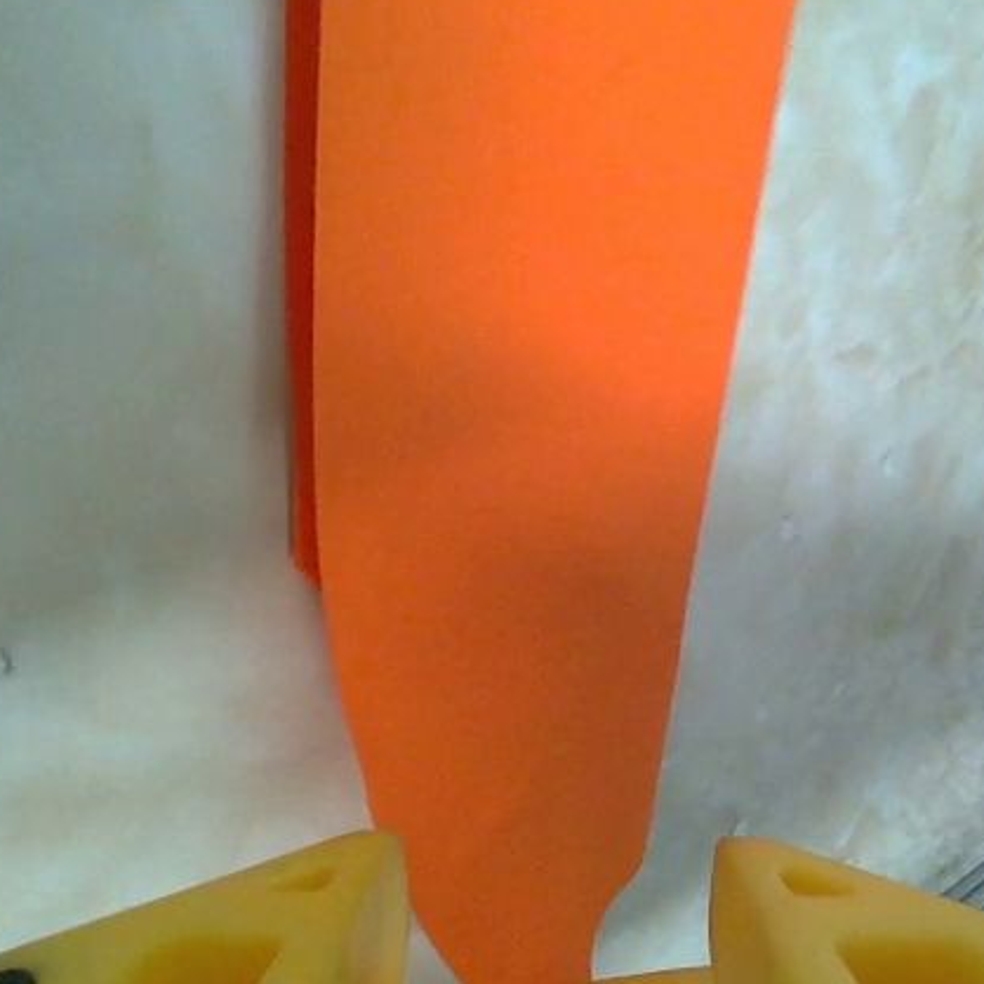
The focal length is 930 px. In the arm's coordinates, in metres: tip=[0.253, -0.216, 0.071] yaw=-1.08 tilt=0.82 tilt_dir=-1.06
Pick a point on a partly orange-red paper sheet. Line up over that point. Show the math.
Partly orange-red paper sheet: pixel (544, 135)
Going straight down, the gripper lands at: (251, 662)
Gap right in the picture ≈ 0.055 m
Gap up in the picture ≈ 0.067 m
Picture right, in the arm's axes = (cos(yaw), sin(yaw)) = (cos(-1.08), sin(-1.08)) = (0.471, -0.882)
Picture up, in the arm's axes = (-sin(yaw), cos(yaw)) = (0.882, 0.471)
Move = gap right * picture right + gap up * picture up = 0.055 * (0.471, -0.882) + 0.067 * (0.882, 0.471) = (0.085, -0.017) m
New position = tip + move = (0.253, -0.216) + (0.085, -0.017) = (0.338, -0.233) m
Length of the move = sqrt(0.085^2 + (-0.017)^2) = 0.087 m
Lined up to begin with (within 0.02 m)? 0.087 >= 0.02, so no
